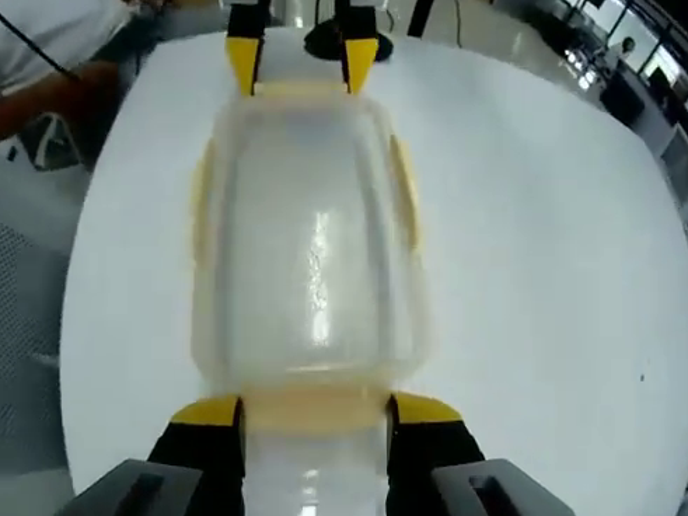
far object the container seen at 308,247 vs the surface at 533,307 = The surface at 533,307.
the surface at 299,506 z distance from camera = 14 cm.
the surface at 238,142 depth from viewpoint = 19 cm.
